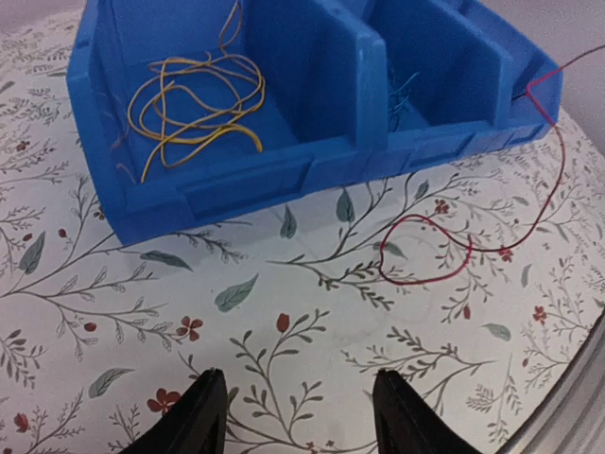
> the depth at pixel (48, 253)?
17.1 centimetres
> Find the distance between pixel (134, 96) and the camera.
24.5 centimetres
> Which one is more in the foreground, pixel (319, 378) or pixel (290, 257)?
pixel (319, 378)
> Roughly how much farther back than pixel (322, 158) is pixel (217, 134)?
6.0 centimetres
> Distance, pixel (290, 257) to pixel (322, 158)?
6.8 centimetres
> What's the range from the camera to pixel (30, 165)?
20.2 centimetres
